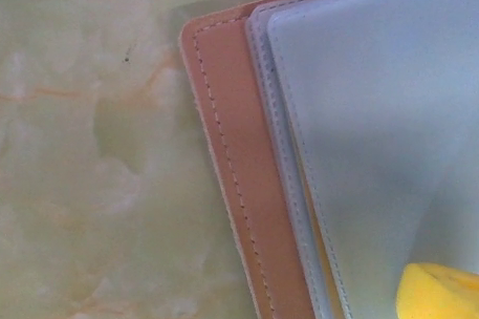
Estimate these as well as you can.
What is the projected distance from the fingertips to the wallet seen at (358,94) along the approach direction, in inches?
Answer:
Approximately 0.7 inches.
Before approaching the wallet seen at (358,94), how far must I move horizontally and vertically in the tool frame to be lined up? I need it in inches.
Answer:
It's 1.5 inches to the right and 1.3 inches up.
